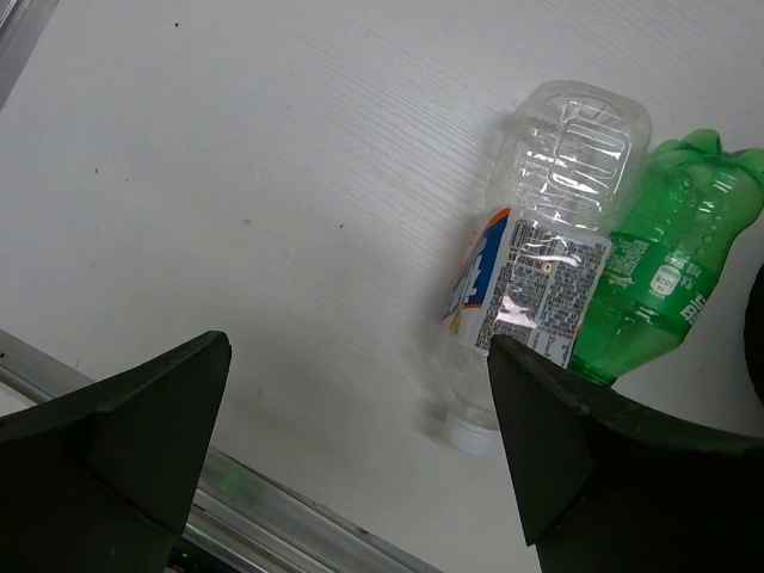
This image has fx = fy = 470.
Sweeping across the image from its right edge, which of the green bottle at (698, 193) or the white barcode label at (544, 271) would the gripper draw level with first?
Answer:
The green bottle.
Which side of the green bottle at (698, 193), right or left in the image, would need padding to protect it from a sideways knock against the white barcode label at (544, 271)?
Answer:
Left.
